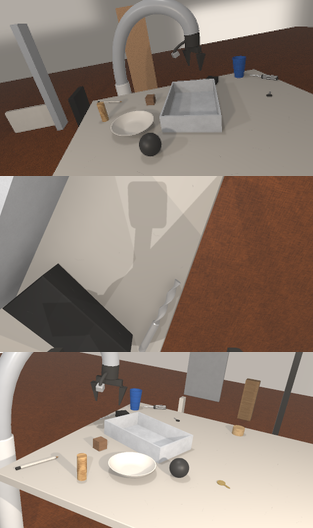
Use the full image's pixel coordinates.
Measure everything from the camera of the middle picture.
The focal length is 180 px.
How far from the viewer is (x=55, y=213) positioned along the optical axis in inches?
6.35

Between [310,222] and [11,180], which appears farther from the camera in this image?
[310,222]

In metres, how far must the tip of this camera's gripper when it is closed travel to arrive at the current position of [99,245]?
0.11

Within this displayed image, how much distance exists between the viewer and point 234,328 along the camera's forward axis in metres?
1.01

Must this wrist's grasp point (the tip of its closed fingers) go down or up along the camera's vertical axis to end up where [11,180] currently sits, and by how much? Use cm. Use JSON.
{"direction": "up", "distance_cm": 9.8}

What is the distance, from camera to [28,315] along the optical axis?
0.17 meters

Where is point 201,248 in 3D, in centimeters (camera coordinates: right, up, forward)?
(21.0, 7.4, 82.3)

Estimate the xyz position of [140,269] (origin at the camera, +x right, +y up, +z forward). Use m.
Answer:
(-0.017, -0.006, 0.185)

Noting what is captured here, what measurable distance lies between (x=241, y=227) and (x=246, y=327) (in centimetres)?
58.4

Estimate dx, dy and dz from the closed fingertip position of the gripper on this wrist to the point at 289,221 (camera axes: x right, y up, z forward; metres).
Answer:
(0.599, 0.244, 0.677)

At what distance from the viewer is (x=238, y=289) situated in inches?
35.90

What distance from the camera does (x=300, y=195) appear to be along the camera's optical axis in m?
0.75

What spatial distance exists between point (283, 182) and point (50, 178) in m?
0.89

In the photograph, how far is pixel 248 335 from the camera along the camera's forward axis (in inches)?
40.54

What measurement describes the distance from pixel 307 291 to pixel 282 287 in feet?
0.47

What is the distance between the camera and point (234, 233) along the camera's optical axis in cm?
80.0

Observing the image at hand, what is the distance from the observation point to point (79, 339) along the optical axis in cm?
17.8

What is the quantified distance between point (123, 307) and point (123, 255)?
0.205ft

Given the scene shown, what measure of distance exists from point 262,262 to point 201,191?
849mm

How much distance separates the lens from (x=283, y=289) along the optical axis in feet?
3.02

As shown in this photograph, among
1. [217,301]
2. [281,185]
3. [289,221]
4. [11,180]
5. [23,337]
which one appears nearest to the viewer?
[11,180]

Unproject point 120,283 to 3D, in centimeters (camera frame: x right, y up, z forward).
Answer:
(-3.9, -2.1, 19.0)

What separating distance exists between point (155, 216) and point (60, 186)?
0.273ft

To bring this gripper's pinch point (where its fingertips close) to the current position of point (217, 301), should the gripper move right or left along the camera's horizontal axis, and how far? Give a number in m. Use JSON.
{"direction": "right", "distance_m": 0.329}

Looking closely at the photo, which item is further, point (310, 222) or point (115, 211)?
point (310, 222)

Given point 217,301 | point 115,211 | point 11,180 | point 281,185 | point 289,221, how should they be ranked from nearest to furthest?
point 11,180, point 115,211, point 281,185, point 289,221, point 217,301
